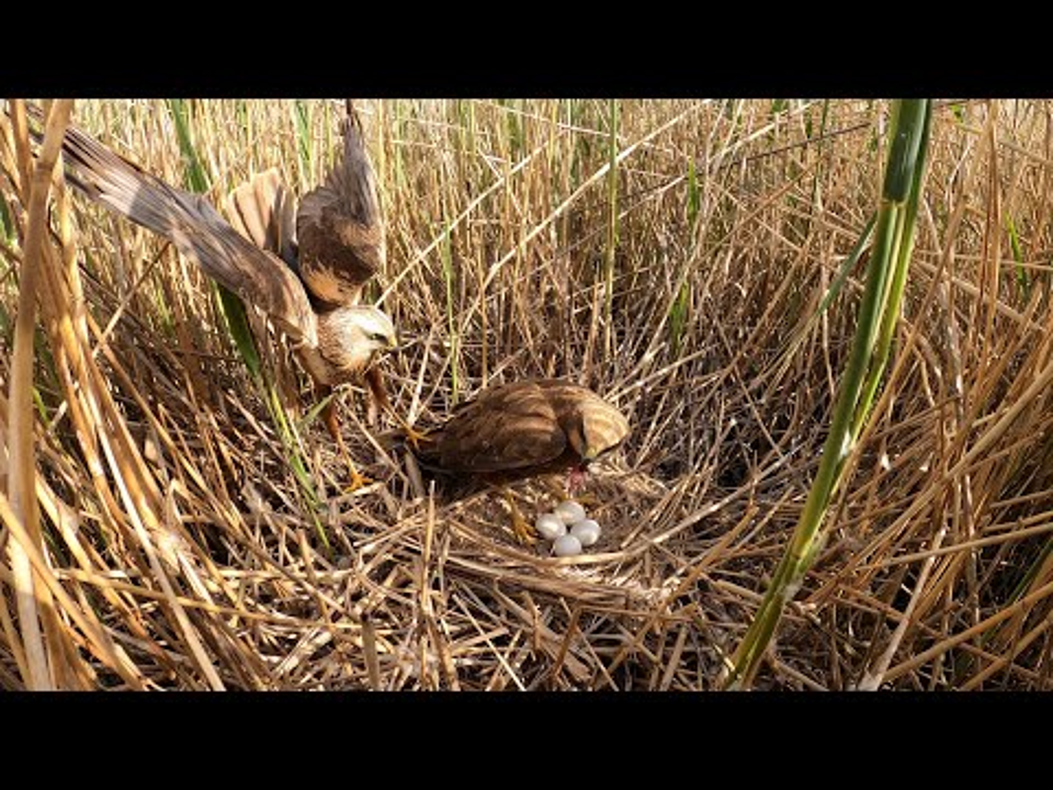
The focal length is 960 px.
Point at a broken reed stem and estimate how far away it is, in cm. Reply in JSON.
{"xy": [25, 402], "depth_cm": 71.3}
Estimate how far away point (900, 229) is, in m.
0.691
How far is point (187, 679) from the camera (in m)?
0.994
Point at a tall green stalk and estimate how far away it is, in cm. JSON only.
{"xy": [854, 371], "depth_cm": 70.3}
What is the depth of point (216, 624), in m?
1.015
